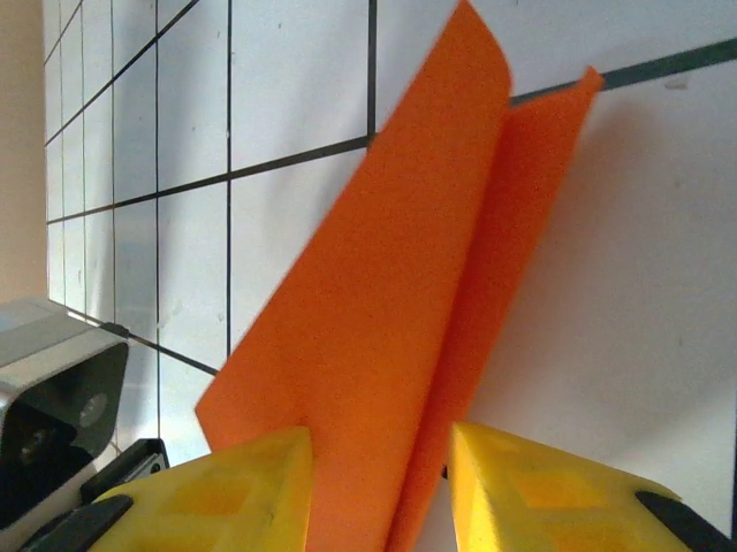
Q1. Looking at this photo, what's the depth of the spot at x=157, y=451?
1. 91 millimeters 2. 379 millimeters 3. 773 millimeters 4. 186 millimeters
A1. 4. 186 millimeters

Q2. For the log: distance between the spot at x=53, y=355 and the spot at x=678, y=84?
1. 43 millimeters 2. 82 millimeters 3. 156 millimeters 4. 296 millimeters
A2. 3. 156 millimeters

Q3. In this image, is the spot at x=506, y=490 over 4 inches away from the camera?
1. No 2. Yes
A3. 1. No

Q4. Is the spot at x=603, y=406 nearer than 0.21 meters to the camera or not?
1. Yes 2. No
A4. 1. Yes

